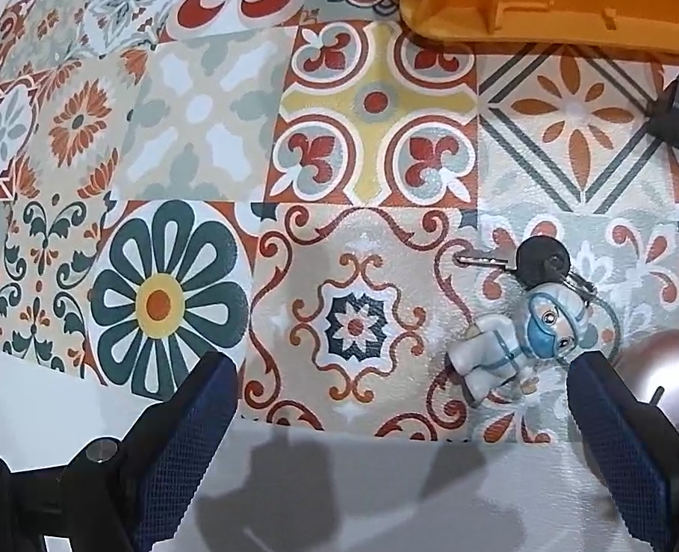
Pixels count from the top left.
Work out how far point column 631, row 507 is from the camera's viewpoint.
2.7 inches
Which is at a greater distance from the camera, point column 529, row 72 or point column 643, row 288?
Point column 529, row 72
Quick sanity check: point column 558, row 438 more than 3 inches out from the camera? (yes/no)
Yes
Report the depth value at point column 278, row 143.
8.1 inches
